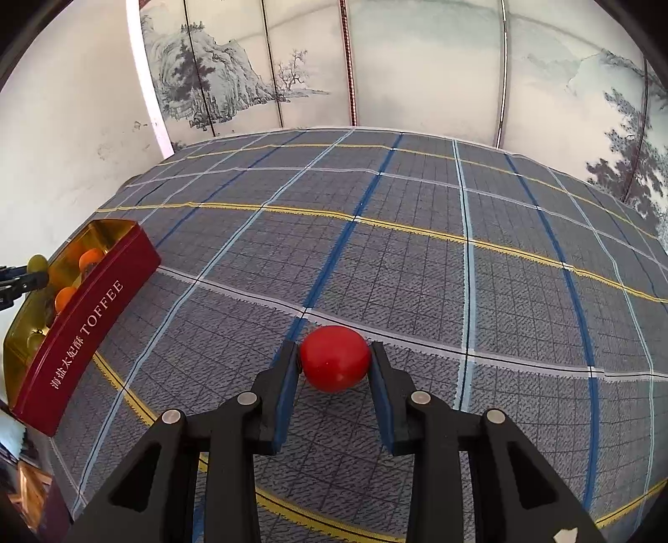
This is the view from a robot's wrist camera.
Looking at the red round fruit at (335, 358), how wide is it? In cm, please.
Approx. 2.9cm.
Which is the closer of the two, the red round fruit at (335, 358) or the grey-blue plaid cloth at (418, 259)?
The red round fruit.
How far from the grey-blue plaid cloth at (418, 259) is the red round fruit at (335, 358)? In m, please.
Approx. 0.117m.
